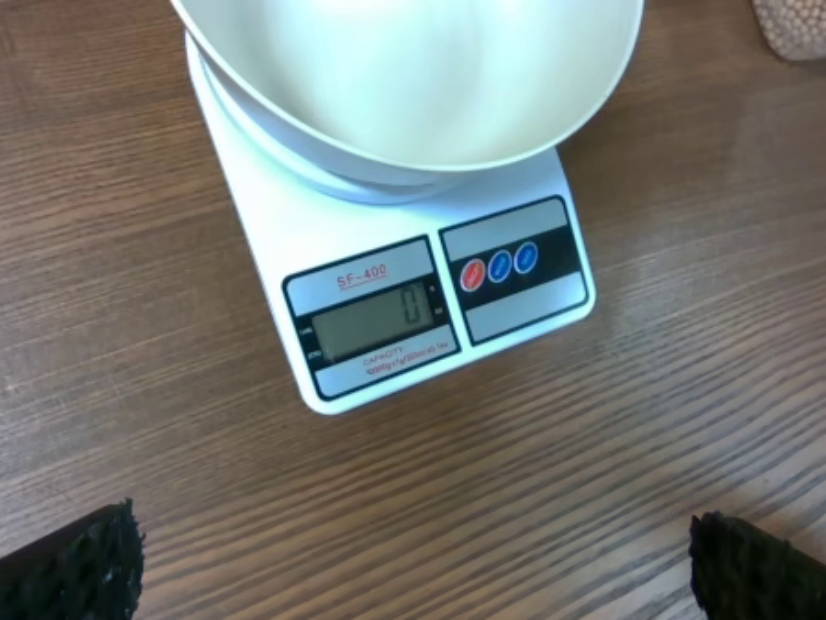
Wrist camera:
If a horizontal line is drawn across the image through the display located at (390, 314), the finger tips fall below it.
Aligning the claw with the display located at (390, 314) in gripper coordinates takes 1.7 cm to the left and 3.6 cm down.
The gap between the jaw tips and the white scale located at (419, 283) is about 17.8 cm.
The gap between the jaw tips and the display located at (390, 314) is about 17.1 cm.
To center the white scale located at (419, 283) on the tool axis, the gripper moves 0.5 cm to the left and 2.5 cm down.
